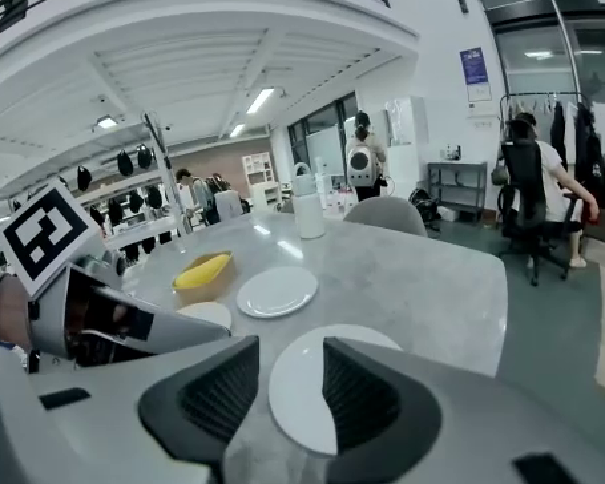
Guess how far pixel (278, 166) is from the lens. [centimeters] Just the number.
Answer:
496.8
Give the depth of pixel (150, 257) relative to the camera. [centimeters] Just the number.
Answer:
72.0
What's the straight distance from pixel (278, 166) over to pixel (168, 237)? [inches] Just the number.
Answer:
148.6
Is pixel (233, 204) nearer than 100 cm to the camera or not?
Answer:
No
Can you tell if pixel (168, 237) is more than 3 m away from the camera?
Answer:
No
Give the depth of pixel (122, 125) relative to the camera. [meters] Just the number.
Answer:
0.990
